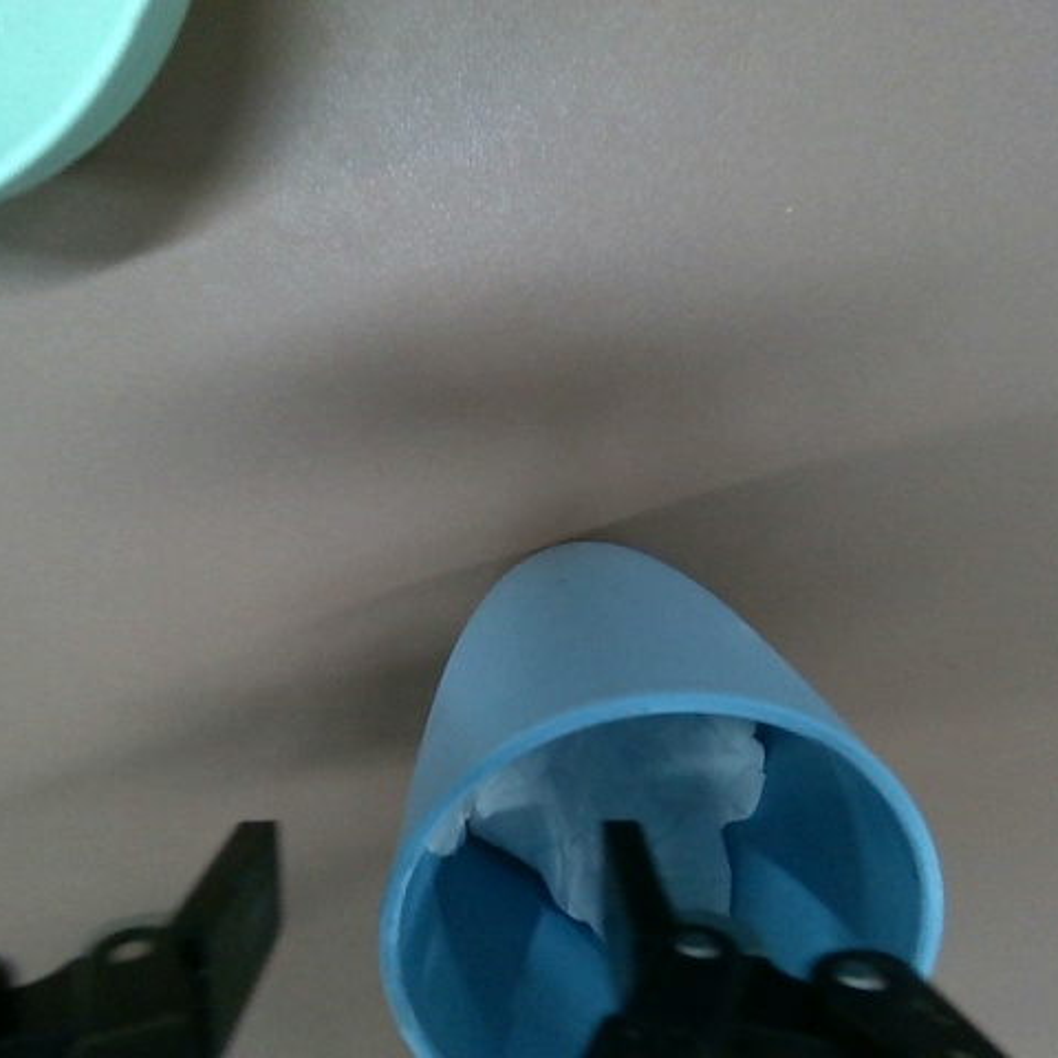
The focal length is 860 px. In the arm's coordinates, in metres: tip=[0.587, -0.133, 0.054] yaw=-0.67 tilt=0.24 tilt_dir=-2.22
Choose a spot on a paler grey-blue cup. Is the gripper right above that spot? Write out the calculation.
Paler grey-blue cup: pixel (589, 638)
Spot straight below the gripper: (438, 861)
Offset right in the image ~ 0.026 m
Offset up in the image ~ 0.055 m
Image right, in the arm's axes = (cos(yaw), sin(yaw)) = (cos(-0.67), sin(-0.67)) = (0.784, -0.621)
Image up, in the arm's axes = (-sin(yaw), cos(yaw)) = (0.621, 0.784)
Move = offset right * image right + offset up * image up = 0.026 * (0.784, -0.621) + 0.055 * (0.621, 0.784) = (0.055, 0.027) m
Target = tip + move = (0.587, -0.133) + (0.055, 0.027) = (0.642, -0.106) m
Length of the move = sqrt(0.055**2 + 0.027**2) = 0.061 m
Lined up (within 0.02 m)? 0.061 >= 0.02, so no
